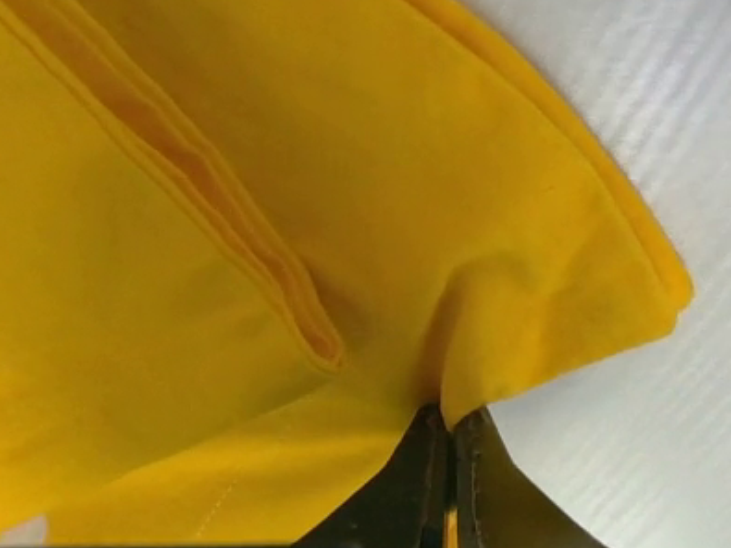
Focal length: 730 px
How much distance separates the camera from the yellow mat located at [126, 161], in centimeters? It's roughly 11.5 cm from the lens.
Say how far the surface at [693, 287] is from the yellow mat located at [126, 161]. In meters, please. Around 0.094 m.
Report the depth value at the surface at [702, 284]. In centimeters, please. I'd say 12.1 cm.
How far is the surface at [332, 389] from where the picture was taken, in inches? About 5.4 in.
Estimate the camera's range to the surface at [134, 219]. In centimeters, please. Approximately 12.0 cm.
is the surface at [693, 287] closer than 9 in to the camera Yes
